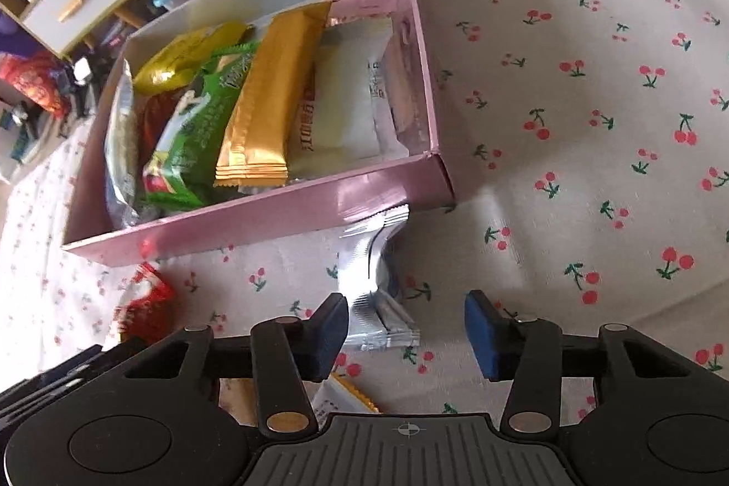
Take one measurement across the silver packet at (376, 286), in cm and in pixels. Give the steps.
Physical span ≈ 5.7 cm
Edges: (370, 216), (382, 348)
Span in pixels = √((382 - 370)² + (348 - 216)²) = 133 px
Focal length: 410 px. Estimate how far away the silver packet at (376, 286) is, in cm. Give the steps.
Depth = focal length · physical span / span in pixels = 410 · 5.7 / 133 = 17.6 cm
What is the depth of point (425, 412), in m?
0.153
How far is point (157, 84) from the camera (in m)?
0.230
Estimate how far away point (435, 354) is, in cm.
16.2
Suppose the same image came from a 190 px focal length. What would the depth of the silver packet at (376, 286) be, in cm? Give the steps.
Depth = focal length · physical span / span in pixels = 190 · 5.7 / 133 = 8.1 cm
